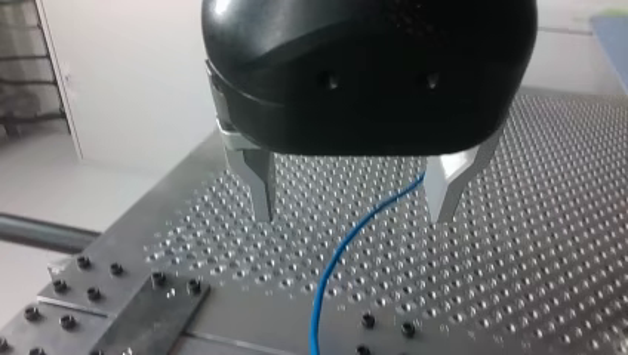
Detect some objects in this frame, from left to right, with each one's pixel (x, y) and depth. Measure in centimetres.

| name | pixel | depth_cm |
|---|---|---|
| metal plate | [22, 336] | 31.7 |
| black bolt | [31, 314] | 32.7 |
| black bolt | [59, 286] | 35.3 |
| black bolt | [67, 323] | 32.3 |
| black bolt | [83, 262] | 37.8 |
| black bolt | [94, 293] | 34.8 |
| black bolt | [116, 269] | 37.3 |
| metal plate | [117, 292] | 35.8 |
| metal plate | [156, 317] | 33.3 |
| black bolt | [157, 278] | 35.9 |
| black bolt | [194, 287] | 35.7 |
| black bolt | [368, 320] | 34.5 |
| black bolt | [408, 329] | 34.0 |
| metal plate | [532, 259] | 42.2 |

